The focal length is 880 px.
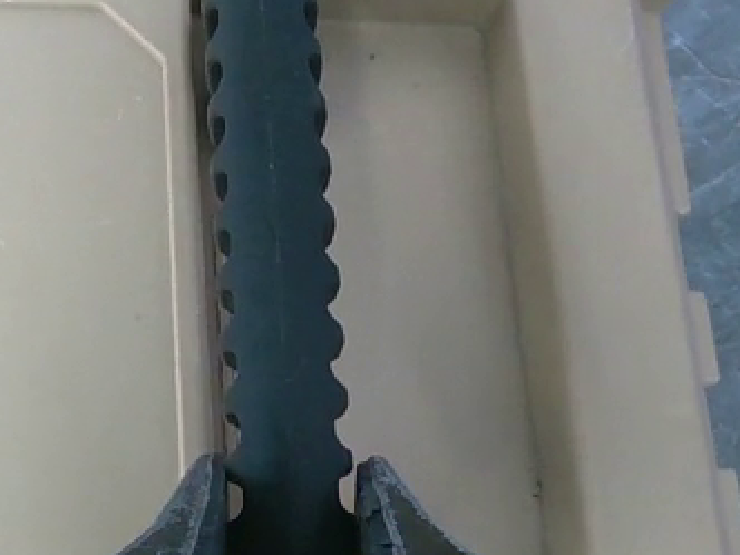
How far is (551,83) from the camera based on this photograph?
8.82 inches

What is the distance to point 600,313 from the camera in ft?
0.681

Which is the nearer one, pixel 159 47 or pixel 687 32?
pixel 159 47

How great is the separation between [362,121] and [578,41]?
0.059 meters

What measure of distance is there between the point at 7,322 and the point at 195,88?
2.60 inches

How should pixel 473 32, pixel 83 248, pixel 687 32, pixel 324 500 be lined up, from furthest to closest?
pixel 687 32
pixel 473 32
pixel 83 248
pixel 324 500

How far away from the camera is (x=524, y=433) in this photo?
0.204 metres

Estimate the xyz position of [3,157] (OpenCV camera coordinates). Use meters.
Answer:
(-0.078, -0.026, 0.184)

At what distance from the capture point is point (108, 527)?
0.547 ft

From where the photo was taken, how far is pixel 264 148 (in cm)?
15.0

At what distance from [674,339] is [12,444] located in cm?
15.1

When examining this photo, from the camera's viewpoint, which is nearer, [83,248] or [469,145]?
[83,248]

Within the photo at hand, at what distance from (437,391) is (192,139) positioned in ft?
0.259

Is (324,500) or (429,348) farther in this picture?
(429,348)

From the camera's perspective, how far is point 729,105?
0.443m

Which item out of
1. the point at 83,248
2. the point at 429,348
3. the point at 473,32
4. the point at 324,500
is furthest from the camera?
the point at 473,32

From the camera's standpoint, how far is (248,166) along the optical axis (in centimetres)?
14.9

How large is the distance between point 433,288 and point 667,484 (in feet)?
0.227

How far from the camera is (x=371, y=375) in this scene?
19.9 cm

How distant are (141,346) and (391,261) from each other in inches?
2.50

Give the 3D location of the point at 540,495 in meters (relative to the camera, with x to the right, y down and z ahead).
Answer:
(0.039, 0.050, 0.200)

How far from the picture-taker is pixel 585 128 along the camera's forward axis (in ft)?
0.731

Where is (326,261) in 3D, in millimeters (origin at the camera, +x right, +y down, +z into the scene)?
(-7, -2, 146)
